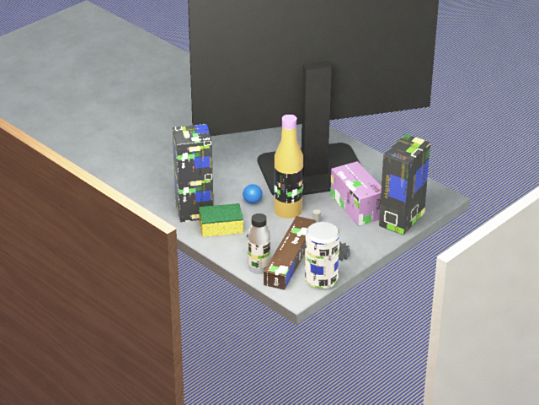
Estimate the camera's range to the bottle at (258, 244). roughly 8.9ft
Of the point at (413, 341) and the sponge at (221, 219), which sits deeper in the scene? the point at (413, 341)
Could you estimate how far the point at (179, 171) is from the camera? roughly 9.2ft
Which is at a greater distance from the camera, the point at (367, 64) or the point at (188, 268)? the point at (188, 268)
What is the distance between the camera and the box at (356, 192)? roughly 9.4ft
